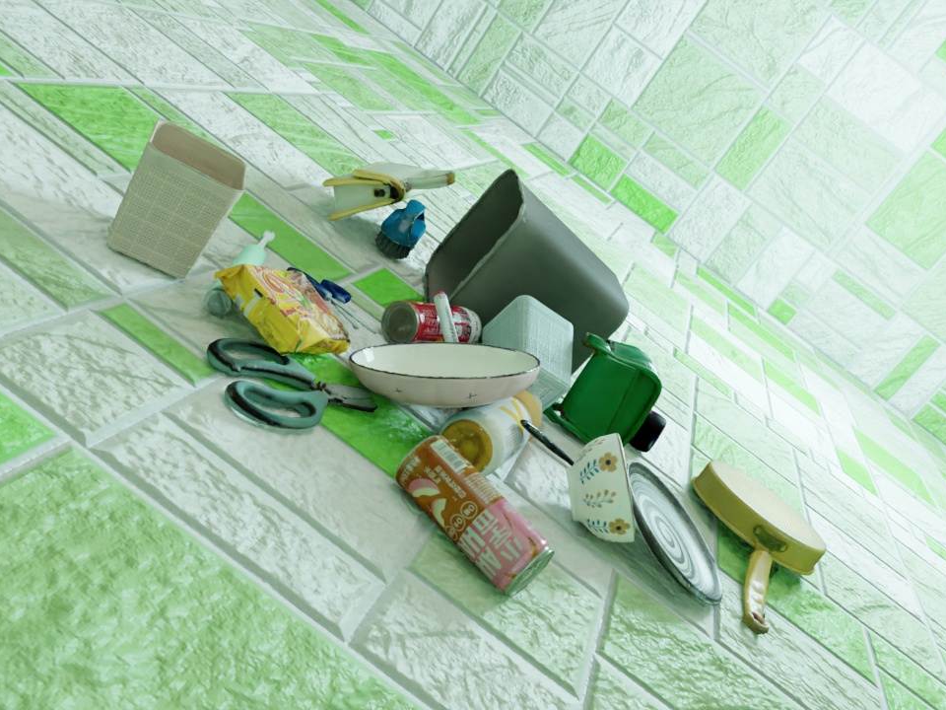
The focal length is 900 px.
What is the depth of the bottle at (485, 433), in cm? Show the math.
Opposite edges: (465, 459), (531, 393)
True size ≈ 9.7 cm
Size in pixels = √((531 - 465)² + (459 - 393)²) = 93 px
Distance from the camera = focal length × true size / size in pixels = 900 × 9.7 / 93 = 93.9 cm
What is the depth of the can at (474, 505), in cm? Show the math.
Opposite edges: (412, 448), (535, 577)
True size ≈ 15.3 cm
Size in pixels = √((535 - 412)² + (577 - 448)²) = 178 px
Distance from the camera = focal length × true size / size in pixels = 900 × 15.3 / 178 = 77.4 cm
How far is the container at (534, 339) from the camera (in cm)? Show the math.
Opposite edges: (499, 312), (569, 387)
True size ≈ 12.4 cm
Size in pixels = √((569 - 499)² + (387 - 312)²) = 103 px
Distance from the camera = focal length × true size / size in pixels = 900 × 12.4 / 103 = 108.3 cm
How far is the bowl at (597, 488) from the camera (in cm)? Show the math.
Opposite edges: (601, 436), (618, 543)
True size ≈ 11.3 cm
Size in pixels = √((618 - 601)² + (543 - 436)²) = 108 px
Distance from the camera = focal length × true size / size in pixels = 900 × 11.3 / 108 = 94.2 cm
